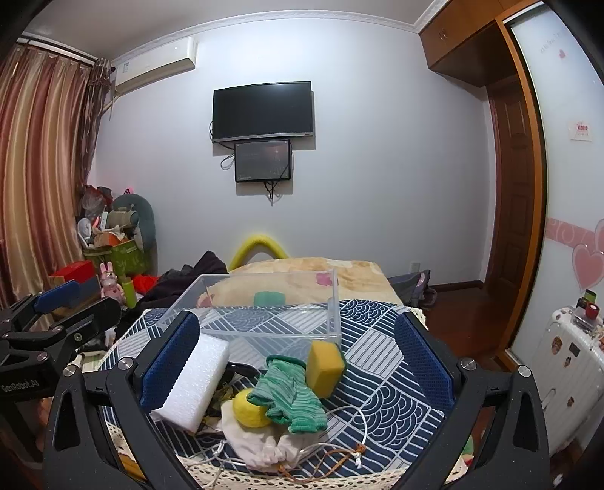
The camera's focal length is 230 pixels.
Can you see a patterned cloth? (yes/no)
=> Yes
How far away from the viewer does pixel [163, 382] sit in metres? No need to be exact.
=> 0.07 metres
